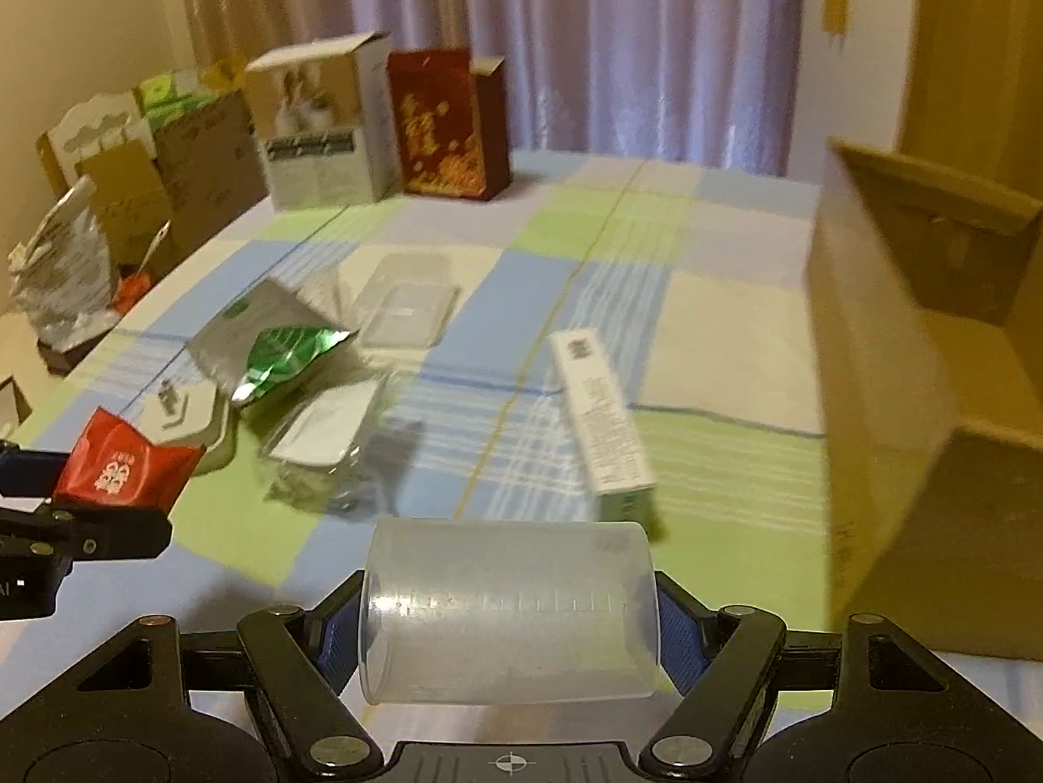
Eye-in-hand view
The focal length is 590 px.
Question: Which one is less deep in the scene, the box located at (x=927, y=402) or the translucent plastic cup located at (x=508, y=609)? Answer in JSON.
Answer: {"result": "translucent plastic cup"}

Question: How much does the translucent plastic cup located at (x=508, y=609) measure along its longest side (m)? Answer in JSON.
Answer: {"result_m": 0.06}

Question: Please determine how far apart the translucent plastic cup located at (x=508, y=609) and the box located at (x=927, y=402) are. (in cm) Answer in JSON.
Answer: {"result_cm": 15}

